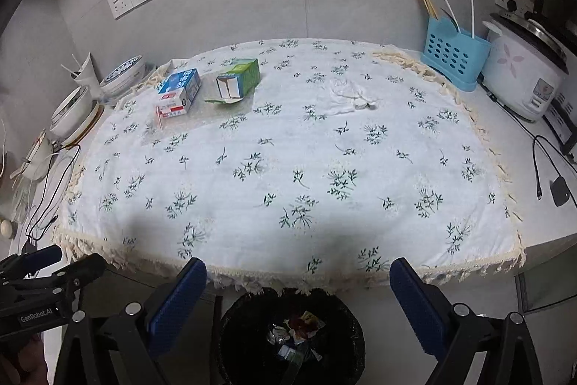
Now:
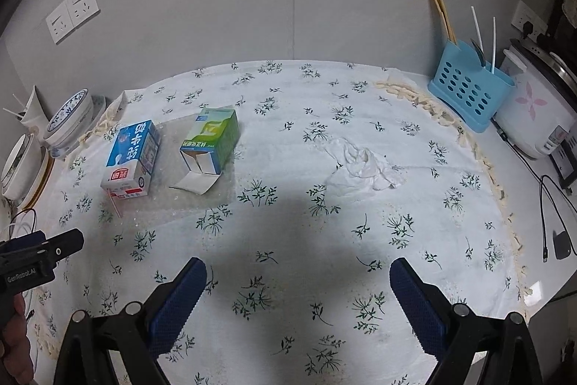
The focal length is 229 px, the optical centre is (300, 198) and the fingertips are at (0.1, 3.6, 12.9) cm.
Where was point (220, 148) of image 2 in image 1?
[244, 78]
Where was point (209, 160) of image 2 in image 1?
[235, 83]
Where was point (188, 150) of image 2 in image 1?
[222, 78]
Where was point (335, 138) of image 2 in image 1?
[329, 80]
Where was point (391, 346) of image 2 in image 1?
[361, 214]
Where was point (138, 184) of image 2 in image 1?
[181, 103]
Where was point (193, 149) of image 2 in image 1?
[225, 77]
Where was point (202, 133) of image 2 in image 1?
[232, 69]
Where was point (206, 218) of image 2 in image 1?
[228, 122]
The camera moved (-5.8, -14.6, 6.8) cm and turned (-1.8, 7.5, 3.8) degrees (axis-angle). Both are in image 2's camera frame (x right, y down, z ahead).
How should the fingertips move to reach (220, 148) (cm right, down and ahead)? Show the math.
Match in image 1: (244, 78)
Lens distortion: too large to triangulate
Depth ≈ 25.3 cm
Right of the camera ≈ -9.3 cm
Down from the camera ≈ -5.9 cm
From the fingertips = (right, down, depth) - fingertips = (-9.3, -5.9, 25.3) - (0.1, 3.6, 12.9) = (-9.4, -9.5, 12.4) cm
Between the fingers? no
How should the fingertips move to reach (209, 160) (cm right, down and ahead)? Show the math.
Match in image 1: (235, 83)
Lens distortion: too large to triangulate
Depth ≈ 24.4 cm
Right of the camera ≈ -10.4 cm
Down from the camera ≈ -4.3 cm
From the fingertips = (right, down, depth) - fingertips = (-10.4, -4.3, 24.4) - (0.1, 3.6, 12.9) = (-10.5, -7.9, 11.5) cm
Between the fingers? no
